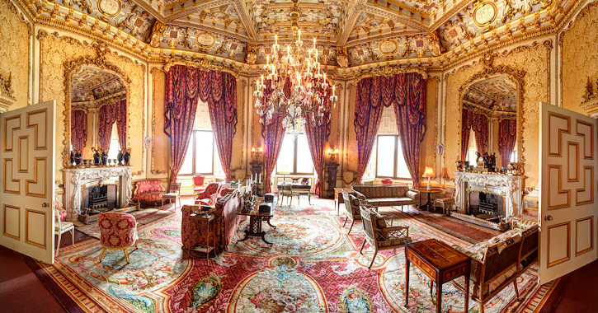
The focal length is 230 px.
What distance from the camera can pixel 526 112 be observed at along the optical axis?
577cm

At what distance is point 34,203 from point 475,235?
317 inches

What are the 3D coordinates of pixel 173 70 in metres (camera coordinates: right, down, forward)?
(-4.31, -2.96, 8.02)

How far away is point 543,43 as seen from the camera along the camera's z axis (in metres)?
5.44

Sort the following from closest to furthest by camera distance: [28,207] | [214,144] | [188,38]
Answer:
[28,207] < [188,38] < [214,144]

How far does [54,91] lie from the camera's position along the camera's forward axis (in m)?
5.62

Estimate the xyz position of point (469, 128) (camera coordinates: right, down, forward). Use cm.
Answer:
(604, -101, 827)

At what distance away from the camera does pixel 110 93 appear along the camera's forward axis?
27.8 feet

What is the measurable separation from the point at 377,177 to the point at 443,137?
9.59 feet

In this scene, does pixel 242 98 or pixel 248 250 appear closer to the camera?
pixel 248 250

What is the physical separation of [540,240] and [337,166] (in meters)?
6.75

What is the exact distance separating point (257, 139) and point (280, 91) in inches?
160

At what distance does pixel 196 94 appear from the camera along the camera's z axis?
8.38m

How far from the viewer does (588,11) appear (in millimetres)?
3988

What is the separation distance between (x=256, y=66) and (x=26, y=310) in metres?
8.55

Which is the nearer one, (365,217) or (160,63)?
(365,217)

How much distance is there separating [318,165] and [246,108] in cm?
371

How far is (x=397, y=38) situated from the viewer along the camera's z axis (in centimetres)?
802

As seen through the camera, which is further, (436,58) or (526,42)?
(436,58)

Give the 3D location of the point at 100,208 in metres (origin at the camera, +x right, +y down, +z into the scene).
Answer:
(-5.77, 1.52, 6.78)

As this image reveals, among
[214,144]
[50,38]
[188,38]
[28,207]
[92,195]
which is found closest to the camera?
[28,207]

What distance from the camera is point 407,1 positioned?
6.54 metres

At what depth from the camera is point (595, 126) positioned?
11.2ft
